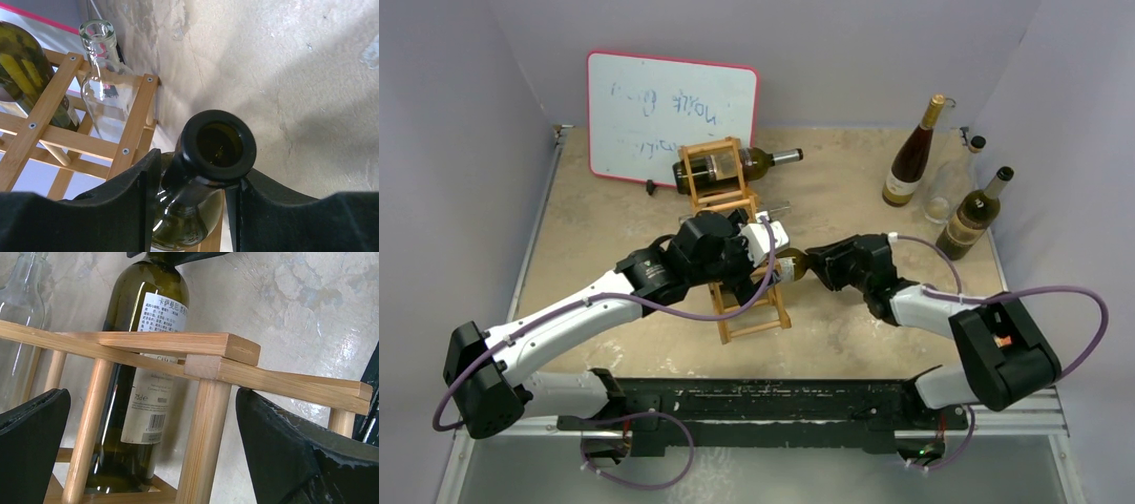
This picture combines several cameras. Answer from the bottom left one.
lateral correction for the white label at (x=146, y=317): 0.3 inches left.
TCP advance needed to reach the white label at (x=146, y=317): 3.8 inches.
